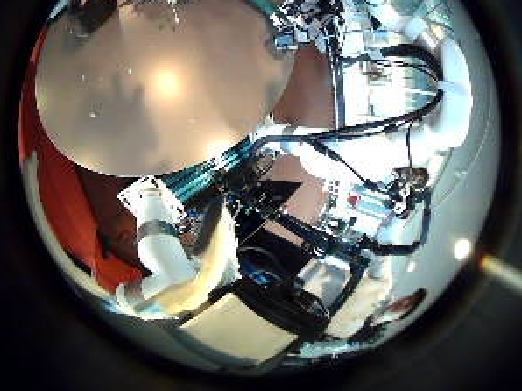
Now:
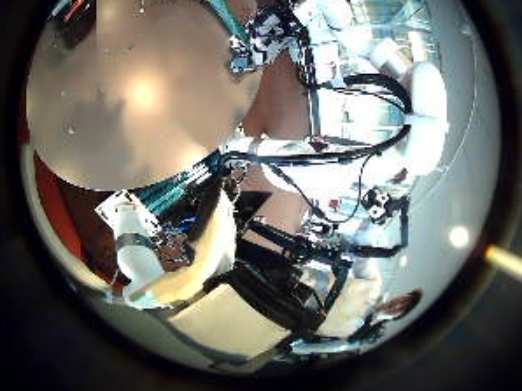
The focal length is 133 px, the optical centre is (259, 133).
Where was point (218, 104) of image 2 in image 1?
[250, 89]
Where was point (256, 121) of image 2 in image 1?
[283, 112]
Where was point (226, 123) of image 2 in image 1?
[259, 108]
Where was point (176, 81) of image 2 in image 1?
[207, 64]
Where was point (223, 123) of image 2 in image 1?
[255, 109]
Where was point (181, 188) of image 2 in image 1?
[209, 174]
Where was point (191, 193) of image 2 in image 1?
[219, 180]
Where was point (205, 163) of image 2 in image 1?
[235, 150]
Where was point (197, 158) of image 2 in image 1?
[225, 146]
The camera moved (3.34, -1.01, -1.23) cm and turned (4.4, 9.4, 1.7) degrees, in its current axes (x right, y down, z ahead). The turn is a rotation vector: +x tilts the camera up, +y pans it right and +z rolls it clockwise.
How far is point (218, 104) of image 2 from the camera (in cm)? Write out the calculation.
Match in image 1: (250, 89)
Lens distortion: small
Corrected for the turn = (250, 89) rotated by (-4.4, -9.4, -1.7) degrees = (227, 100)
Parallax in x = 227 − 218 = 9 px, too small to triangulate
Depth ≈ 37.8 cm
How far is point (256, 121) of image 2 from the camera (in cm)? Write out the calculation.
Match in image 1: (283, 112)
Lens distortion: small
Corrected for the turn = (283, 112) rotated by (-4.4, -9.4, -1.7) degrees = (260, 122)
Parallax in x = 260 − 256 = 4 px, too small to triangulate
Depth ≈ 173.9 cm
